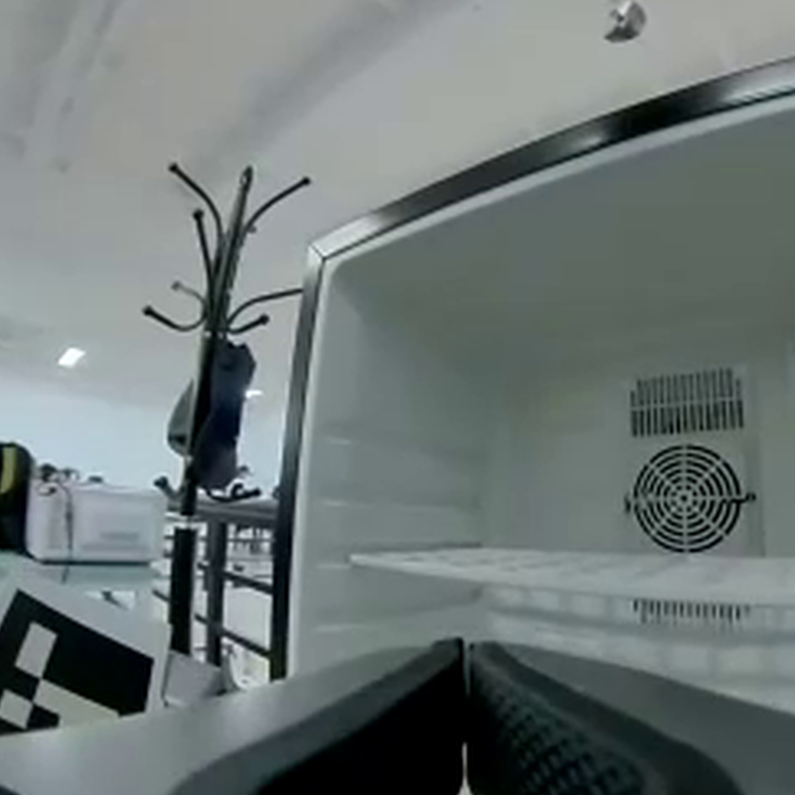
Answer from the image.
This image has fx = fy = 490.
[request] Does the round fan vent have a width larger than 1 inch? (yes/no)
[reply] yes
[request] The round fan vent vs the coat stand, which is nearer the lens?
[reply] the round fan vent
